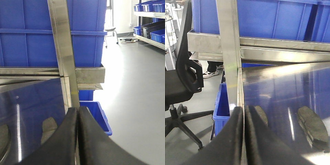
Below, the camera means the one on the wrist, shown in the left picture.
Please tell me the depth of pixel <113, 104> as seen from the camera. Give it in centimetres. 223.1 cm.
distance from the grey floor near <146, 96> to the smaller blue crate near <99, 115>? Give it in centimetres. 131.4 cm.
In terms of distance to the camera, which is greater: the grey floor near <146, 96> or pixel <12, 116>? The grey floor near <146, 96>.
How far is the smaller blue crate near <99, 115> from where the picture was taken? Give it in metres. 1.259 m.
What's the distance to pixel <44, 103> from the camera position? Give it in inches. 19.4 in.
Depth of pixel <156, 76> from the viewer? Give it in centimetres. 289.6 cm.
